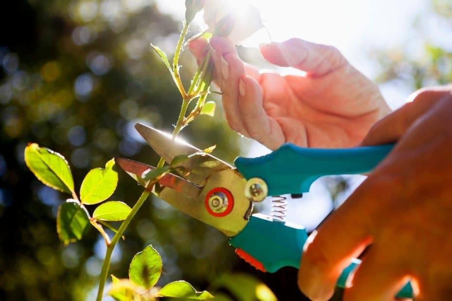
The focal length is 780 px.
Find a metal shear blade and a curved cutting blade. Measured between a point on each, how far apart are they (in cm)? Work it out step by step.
Metal shear blade: pixel (199, 196), depth: about 46.8 cm
Curved cutting blade: pixel (182, 147), depth: about 44.4 cm
Gap across the image: about 3.1 cm
Depth gap = 46.8 - 44.4 = 2.4 cm
Distance = sqrt(gap across the image^2 + depth gap^2) = sqrt(3.1^2 + 2.4^2) = 3.9 cm
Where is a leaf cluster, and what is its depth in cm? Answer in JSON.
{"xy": [88, 193], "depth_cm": 38.5}
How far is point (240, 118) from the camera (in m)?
0.515
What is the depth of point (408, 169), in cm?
31.8
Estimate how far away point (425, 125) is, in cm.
32.6
